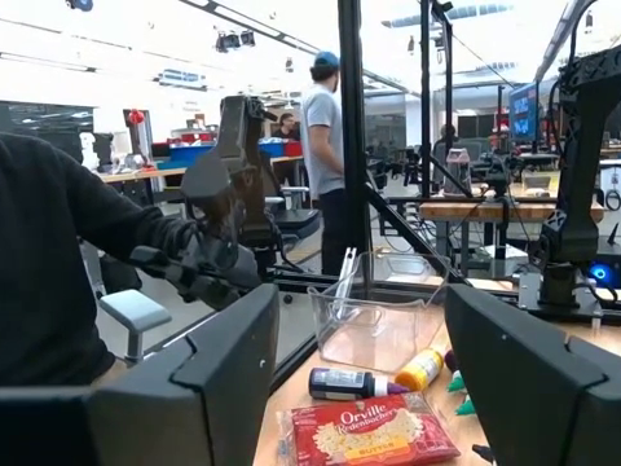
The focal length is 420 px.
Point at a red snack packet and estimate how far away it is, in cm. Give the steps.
Pixel: (377, 431)
Edges: (283, 440), (441, 426)
Apparent size = √((441 - 283)² + (440 - 426)²) = 159 px
Actual size ≈ 17.0 cm
Depth = focal length × actual size / apparent size = 420 × 17.0 / 159 = 44.9 cm
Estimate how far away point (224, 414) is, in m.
0.068
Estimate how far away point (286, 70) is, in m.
5.651
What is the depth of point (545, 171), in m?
2.184
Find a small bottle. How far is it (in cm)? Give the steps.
Pixel: (337, 383)
Edges: (309, 383), (406, 388)
Apparent size = √((406 - 309)² + (388 - 383)²) = 97 px
Actual size ≈ 11.8 cm
Depth = focal length × actual size / apparent size = 420 × 11.8 / 97 = 51.1 cm
